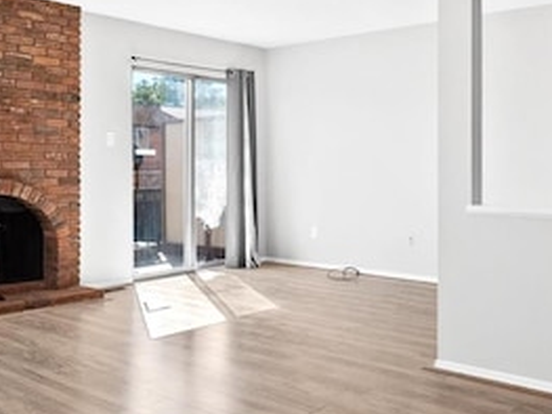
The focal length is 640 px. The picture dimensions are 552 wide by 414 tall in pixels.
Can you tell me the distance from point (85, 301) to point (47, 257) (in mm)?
595

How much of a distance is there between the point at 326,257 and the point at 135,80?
283 cm

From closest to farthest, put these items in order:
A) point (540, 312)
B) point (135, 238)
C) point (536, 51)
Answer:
point (540, 312), point (536, 51), point (135, 238)

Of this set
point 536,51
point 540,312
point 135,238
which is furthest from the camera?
point 135,238

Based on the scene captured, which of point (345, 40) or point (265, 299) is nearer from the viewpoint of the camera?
point (265, 299)

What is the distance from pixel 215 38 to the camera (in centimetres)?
728

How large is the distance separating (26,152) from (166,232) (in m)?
1.90

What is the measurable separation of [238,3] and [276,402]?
3.73m

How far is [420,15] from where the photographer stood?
601 cm

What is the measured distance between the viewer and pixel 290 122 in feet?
25.3

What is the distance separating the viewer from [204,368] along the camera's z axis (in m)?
3.74

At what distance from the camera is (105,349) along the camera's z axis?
4.22 meters

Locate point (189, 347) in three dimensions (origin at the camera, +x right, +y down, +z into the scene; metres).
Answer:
(-0.52, 0.89, 4.20)

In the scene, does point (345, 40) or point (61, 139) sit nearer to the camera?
point (61, 139)

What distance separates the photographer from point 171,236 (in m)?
7.25

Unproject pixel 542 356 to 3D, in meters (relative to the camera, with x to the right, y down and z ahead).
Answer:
(1.36, 0.76, 3.14)

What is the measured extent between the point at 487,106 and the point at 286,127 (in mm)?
2594

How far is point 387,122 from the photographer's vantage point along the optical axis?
6.76 metres

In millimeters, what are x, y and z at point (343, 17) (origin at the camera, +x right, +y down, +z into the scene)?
(672, -1859, 6172)

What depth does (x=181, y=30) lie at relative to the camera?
6.90 metres

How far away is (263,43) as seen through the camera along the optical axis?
7.54 m

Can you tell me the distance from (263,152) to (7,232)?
3154 millimetres
